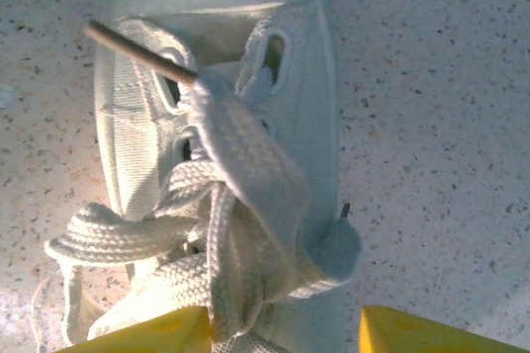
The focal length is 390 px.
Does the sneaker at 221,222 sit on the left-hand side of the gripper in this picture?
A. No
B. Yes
B. Yes
